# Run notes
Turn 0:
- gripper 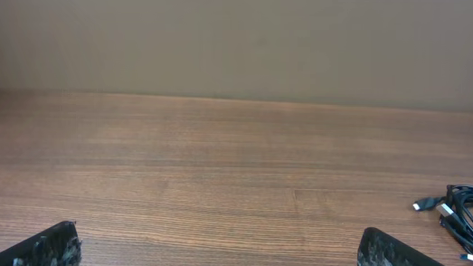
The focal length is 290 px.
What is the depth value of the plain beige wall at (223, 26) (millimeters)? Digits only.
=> 567
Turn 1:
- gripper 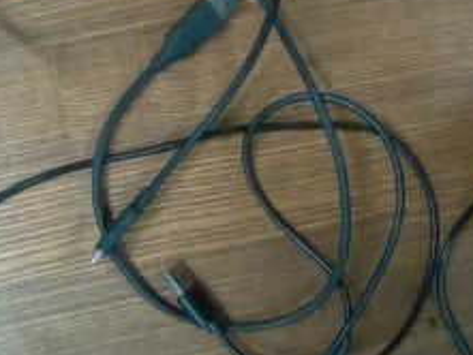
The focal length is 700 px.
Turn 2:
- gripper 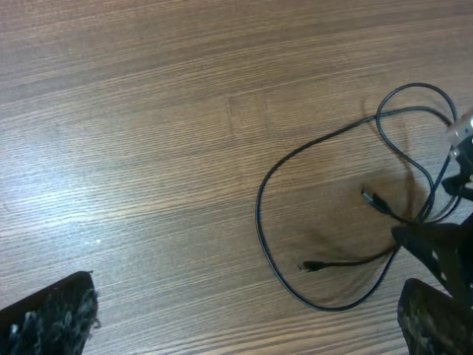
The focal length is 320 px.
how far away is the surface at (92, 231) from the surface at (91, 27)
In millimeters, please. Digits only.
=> 199
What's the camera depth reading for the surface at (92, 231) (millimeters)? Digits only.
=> 303
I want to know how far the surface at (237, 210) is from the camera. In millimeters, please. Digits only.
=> 310
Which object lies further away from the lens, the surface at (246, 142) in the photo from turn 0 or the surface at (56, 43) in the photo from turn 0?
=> surface at (56, 43) in the photo from turn 0
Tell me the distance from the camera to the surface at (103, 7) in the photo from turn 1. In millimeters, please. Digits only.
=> 315
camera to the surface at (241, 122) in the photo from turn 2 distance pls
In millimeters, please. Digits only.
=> 319
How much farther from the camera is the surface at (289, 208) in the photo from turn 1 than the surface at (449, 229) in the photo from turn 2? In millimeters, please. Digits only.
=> 110
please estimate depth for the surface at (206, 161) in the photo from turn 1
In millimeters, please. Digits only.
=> 317
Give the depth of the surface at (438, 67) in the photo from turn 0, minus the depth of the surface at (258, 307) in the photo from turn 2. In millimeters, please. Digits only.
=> 294
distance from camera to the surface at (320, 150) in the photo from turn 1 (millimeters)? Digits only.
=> 324
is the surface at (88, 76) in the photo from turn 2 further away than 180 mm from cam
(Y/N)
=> Y
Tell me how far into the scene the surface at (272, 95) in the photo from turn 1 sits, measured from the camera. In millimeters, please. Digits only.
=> 322
